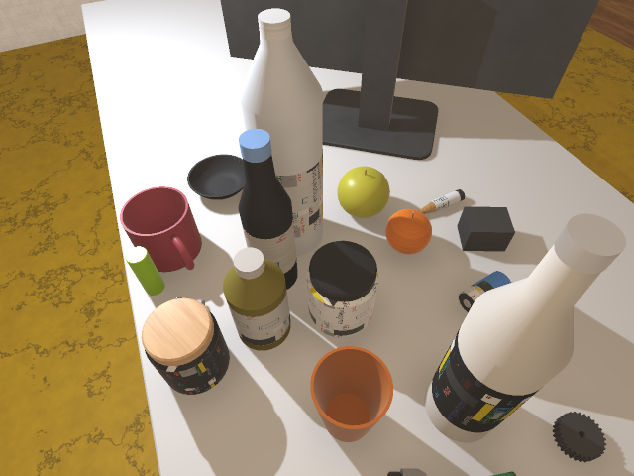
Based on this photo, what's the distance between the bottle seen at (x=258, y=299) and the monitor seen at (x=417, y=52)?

478 millimetres.

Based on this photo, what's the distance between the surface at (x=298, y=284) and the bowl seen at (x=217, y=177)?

251 millimetres.

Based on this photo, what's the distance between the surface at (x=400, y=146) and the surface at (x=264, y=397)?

472 millimetres.

